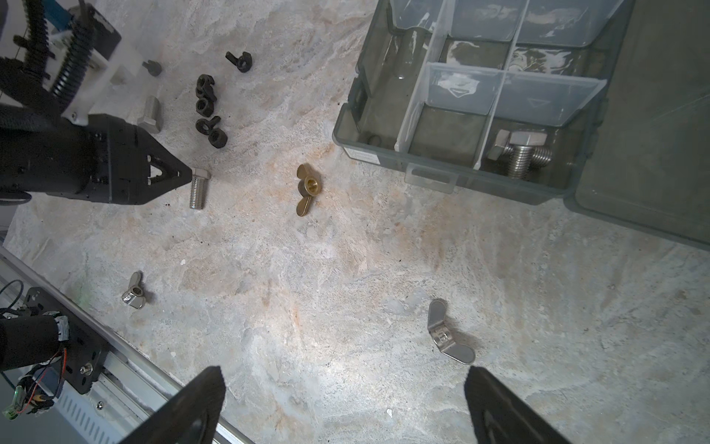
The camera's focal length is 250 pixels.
Putting the stored screw near (200, 174) into the spot the brass wing nut near (309, 185) currently occupies means moving it which way in the image, right or left?
Right.
Sweeping across the picture rightward, which of the brass wing nut near (309, 185) or the stored screw near (200, 174) gets touched first?
The stored screw.
